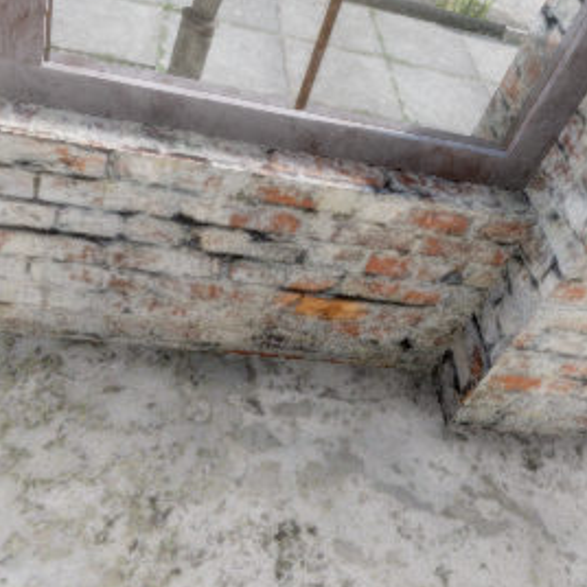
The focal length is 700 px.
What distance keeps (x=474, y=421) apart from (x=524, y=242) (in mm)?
623

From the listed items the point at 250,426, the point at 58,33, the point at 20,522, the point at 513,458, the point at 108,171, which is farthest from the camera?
the point at 58,33

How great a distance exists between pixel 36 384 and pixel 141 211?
22.9 inches

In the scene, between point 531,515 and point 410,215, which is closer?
point 410,215

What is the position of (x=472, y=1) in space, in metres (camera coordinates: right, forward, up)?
(1.89, 6.98, 3.10)

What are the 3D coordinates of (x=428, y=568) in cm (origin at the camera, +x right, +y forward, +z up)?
(35, 189, -69)

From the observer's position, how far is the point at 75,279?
1.85 metres

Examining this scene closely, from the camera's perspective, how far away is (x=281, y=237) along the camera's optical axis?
5.87 ft

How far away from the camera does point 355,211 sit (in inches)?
68.3

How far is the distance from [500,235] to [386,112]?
3.99 metres

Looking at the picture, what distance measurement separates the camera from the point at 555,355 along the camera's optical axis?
194 centimetres

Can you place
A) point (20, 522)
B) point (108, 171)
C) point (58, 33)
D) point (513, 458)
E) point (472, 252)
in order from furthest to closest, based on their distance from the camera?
point (58, 33)
point (513, 458)
point (472, 252)
point (20, 522)
point (108, 171)

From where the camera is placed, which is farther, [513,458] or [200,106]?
[513,458]

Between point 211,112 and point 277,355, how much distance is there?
844 millimetres

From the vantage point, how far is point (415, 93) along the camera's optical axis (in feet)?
19.5

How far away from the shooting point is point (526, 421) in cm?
221

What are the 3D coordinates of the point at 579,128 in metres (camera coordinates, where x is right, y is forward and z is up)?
(0.71, 1.66, 0.41)

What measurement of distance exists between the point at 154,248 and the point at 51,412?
1.65 feet

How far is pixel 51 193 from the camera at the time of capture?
5.33 ft

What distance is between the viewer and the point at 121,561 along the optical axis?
171cm

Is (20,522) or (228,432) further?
(228,432)

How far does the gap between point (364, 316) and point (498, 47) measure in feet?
19.8

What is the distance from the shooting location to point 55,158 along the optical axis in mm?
1547
